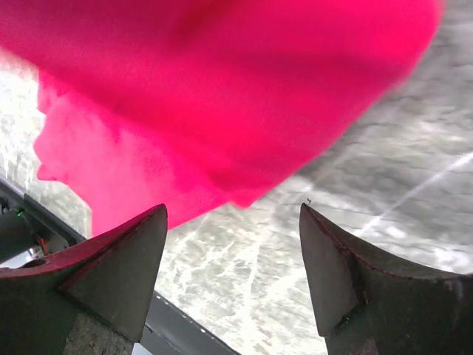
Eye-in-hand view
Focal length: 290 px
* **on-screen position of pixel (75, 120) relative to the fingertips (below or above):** Above
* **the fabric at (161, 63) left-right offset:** Left 4.9 cm
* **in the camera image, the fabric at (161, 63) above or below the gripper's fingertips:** Above
